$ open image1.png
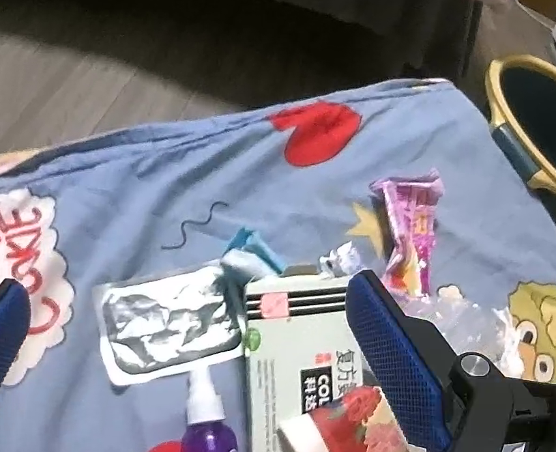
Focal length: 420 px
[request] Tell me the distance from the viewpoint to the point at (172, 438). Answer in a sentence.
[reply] The camera is separated from the point at (172, 438) by 23.1 centimeters.
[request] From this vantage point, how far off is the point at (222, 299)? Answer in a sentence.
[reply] The point at (222, 299) has a depth from the camera of 28.1 centimeters.
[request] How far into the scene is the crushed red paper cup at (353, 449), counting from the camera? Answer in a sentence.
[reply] The estimated depth of the crushed red paper cup at (353, 449) from the camera is 22.1 centimeters.
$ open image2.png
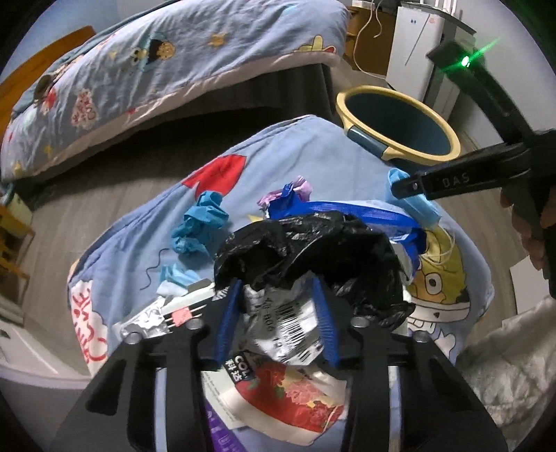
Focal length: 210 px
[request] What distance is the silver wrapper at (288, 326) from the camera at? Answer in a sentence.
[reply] In camera coordinates, the silver wrapper at (288, 326) has a depth of 11.6 centimeters.
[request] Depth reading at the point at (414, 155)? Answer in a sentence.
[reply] The camera is separated from the point at (414, 155) by 25.1 centimeters.
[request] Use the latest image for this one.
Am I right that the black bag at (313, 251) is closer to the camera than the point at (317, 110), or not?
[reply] Yes
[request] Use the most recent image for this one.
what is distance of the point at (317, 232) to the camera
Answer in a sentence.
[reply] In camera coordinates, the point at (317, 232) has a depth of 11.5 centimeters.
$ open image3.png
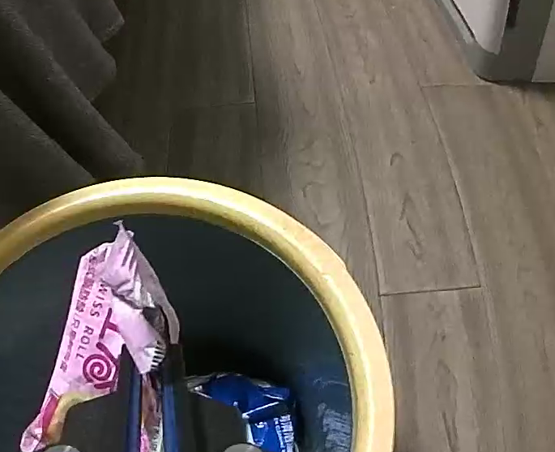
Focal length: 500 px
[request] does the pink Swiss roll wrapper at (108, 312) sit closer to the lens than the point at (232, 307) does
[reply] Yes
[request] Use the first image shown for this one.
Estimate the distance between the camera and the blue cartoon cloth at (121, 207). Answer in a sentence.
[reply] As far as I can tell, the blue cartoon cloth at (121, 207) is 29.5 centimeters from the camera.
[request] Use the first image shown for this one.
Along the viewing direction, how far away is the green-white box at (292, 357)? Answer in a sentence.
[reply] Looking through the camera, the green-white box at (292, 357) is about 23.7 centimeters away.
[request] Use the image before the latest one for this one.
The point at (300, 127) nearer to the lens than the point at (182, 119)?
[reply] Yes
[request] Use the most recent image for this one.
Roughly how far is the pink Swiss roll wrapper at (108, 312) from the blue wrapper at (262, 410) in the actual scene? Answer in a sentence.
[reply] The real-world distance between the pink Swiss roll wrapper at (108, 312) and the blue wrapper at (262, 410) is approximately 28.7 centimeters.
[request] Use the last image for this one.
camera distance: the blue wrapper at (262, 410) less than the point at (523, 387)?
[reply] Yes
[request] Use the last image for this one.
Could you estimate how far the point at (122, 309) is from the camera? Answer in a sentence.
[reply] The distance between the lens and the point at (122, 309) is 13.1 centimeters.
